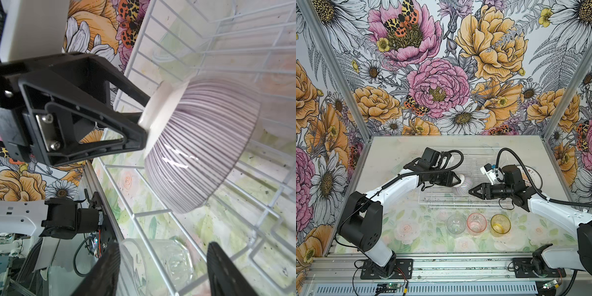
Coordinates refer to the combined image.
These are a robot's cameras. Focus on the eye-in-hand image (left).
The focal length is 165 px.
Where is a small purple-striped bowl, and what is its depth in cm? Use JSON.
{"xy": [199, 143], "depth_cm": 9.0}
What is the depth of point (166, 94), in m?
0.108
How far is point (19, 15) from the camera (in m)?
0.104
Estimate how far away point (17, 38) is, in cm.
10.9
